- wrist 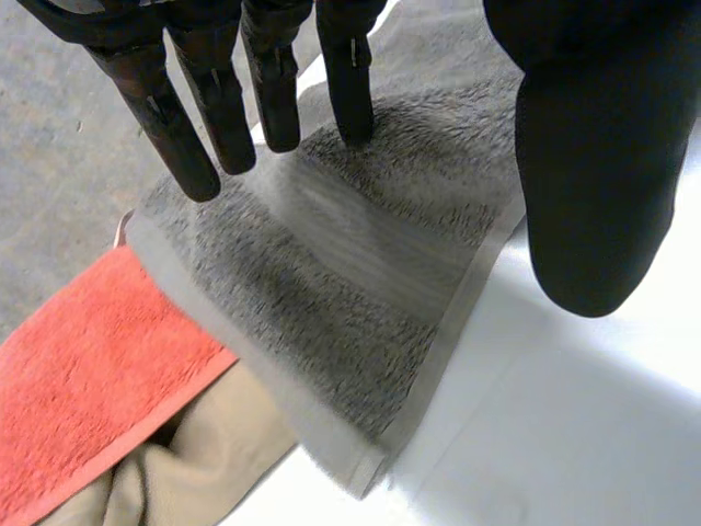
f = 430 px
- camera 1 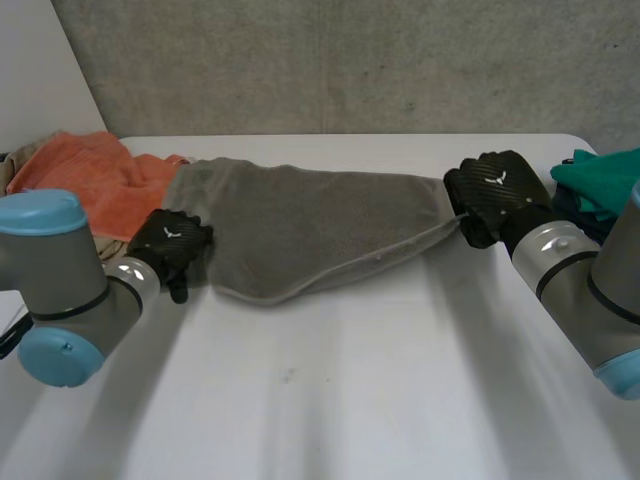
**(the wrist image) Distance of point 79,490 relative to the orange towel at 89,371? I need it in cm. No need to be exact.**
5cm

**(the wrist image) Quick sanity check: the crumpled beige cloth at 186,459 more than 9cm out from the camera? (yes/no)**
yes

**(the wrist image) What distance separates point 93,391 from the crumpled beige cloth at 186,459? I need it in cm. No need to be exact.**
6cm

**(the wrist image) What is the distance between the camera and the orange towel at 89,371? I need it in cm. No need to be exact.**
20cm

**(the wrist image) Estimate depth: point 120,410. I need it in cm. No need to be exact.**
19cm

